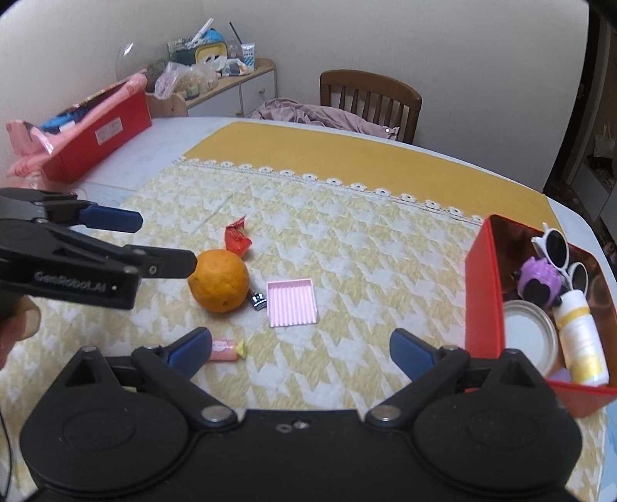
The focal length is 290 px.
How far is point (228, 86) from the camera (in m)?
0.78
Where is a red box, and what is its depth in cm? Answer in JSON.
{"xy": [484, 294], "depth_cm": 21.3}
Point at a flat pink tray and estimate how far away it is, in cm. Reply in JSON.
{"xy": [293, 303], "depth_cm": 25.9}
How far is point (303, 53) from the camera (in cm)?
95.3
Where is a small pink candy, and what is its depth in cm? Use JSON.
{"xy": [226, 350], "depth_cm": 21.4}
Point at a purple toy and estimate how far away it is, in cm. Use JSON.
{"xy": [536, 280], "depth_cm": 21.2}
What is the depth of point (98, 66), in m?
0.52
